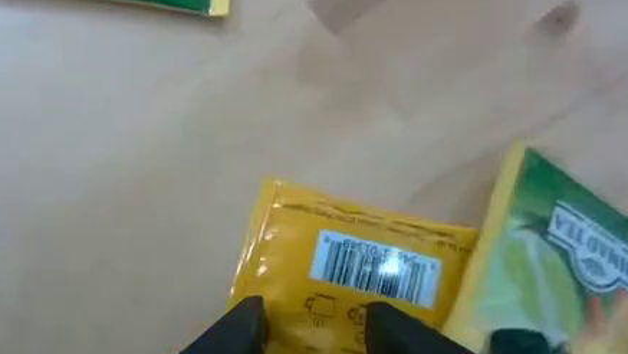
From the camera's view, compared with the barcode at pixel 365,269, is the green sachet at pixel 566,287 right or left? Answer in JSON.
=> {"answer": "right"}
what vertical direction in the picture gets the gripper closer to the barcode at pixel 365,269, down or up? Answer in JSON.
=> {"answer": "up"}
